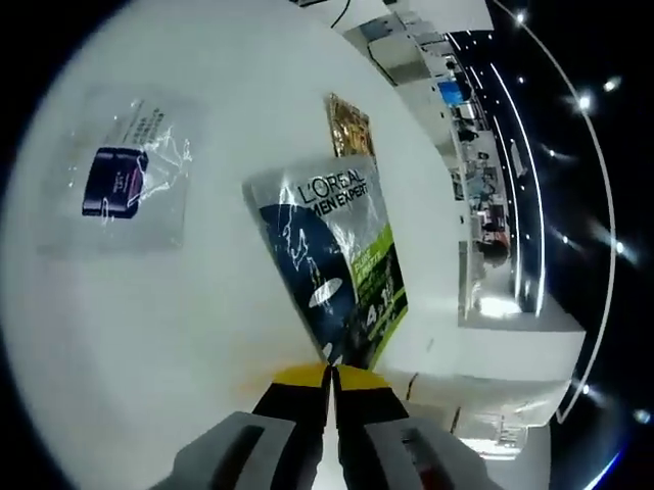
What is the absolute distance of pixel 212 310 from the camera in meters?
0.078

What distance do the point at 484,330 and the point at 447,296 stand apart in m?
2.200

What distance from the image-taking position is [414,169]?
0.981ft

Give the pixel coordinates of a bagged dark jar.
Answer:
[115,182]

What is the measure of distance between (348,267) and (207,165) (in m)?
0.110

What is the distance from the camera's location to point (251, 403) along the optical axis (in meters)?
0.088

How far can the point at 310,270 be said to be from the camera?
122 mm

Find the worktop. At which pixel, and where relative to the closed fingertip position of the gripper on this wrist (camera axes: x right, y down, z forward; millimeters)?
(154, 337), offset (-64, -24, -68)

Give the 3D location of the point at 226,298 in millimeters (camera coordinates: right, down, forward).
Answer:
(-46, 14, 83)

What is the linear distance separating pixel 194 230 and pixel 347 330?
0.119 meters

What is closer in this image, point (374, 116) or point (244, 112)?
point (244, 112)

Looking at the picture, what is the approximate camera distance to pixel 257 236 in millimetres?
96

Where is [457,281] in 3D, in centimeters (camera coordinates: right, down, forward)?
(48.1, 5.9, 74.4)

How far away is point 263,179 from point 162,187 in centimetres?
5.0

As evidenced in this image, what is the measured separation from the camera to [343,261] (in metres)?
0.146

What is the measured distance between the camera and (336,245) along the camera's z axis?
141 mm

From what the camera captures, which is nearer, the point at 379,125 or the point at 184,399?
the point at 184,399

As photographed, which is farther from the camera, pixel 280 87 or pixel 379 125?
pixel 379 125

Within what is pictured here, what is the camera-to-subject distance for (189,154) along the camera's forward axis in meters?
0.065
